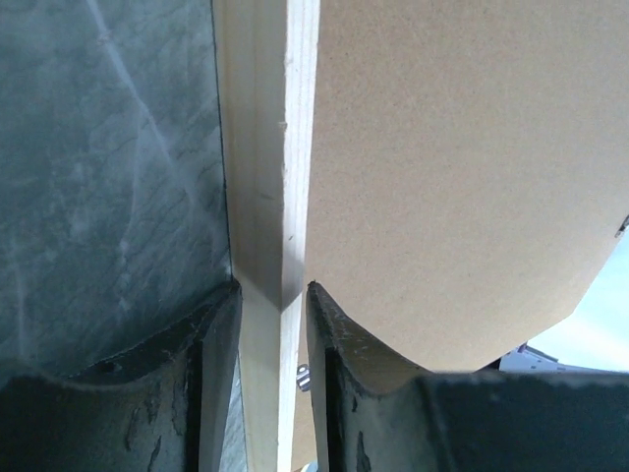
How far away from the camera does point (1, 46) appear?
60mm

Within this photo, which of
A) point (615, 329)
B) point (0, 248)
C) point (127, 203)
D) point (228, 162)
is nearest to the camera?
point (0, 248)

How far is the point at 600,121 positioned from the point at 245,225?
0.210 meters

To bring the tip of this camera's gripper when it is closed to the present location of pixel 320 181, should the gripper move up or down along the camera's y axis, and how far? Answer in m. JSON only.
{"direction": "up", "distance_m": 0.037}

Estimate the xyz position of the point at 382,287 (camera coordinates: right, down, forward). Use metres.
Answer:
(0.032, 0.025, 0.204)

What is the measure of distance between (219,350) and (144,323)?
0.075 ft

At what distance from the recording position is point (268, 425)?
182mm

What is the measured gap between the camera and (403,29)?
127 mm

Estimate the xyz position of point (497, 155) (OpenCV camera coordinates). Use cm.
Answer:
(8.2, -3.6, 19.5)

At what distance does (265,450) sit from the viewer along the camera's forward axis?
0.197 metres

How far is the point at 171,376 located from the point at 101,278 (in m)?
0.037

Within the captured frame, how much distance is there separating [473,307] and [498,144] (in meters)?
0.130

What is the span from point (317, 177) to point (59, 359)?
9.0 centimetres

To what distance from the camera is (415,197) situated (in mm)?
179

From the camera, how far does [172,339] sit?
0.089 meters

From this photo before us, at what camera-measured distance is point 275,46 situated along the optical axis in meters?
0.091

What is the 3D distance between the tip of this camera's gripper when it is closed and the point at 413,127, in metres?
0.077

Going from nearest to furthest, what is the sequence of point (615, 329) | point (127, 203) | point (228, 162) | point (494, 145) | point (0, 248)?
point (0, 248)
point (127, 203)
point (228, 162)
point (494, 145)
point (615, 329)

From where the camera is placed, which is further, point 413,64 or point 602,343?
point 602,343

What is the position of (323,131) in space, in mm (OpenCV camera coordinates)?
(3, -32, 131)

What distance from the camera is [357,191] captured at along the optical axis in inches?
6.14

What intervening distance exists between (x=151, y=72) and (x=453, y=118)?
11.6cm

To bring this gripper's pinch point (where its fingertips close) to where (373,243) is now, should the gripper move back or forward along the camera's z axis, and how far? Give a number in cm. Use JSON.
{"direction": "forward", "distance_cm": 3.2}

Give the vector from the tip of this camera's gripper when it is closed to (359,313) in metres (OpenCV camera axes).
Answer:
(0.037, 0.019, 0.056)

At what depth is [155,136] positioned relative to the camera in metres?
0.093

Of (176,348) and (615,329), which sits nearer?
(176,348)
